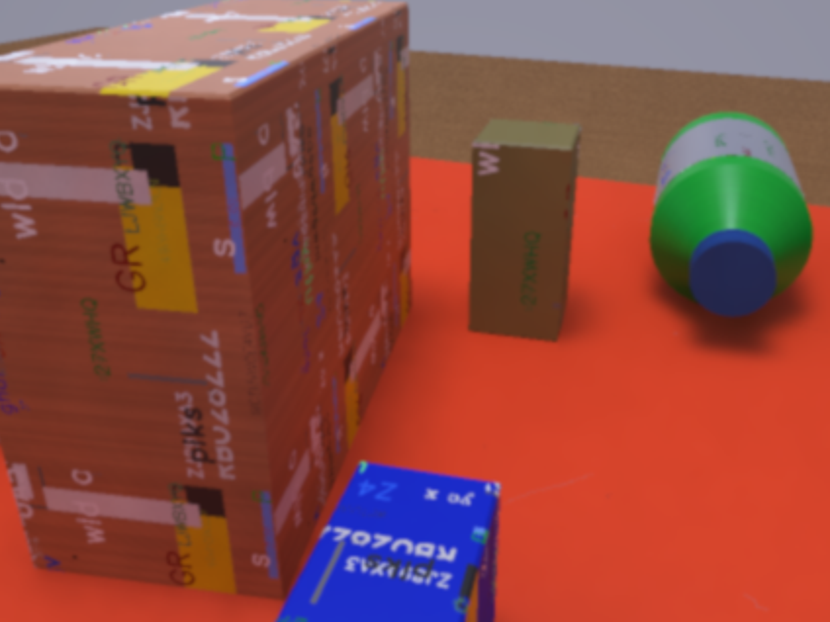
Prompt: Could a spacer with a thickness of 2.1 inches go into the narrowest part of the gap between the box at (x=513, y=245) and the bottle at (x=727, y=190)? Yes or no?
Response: No

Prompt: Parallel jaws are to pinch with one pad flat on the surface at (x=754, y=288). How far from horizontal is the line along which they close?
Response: 0°

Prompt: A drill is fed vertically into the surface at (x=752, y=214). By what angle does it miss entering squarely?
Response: 39°

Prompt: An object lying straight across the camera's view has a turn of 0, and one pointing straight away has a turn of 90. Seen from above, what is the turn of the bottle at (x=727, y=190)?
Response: 72°

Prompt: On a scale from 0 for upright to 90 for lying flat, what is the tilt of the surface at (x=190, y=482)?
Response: 0°

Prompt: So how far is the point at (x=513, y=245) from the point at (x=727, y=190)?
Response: 3.4 inches

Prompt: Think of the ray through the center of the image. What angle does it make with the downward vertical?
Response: 63°

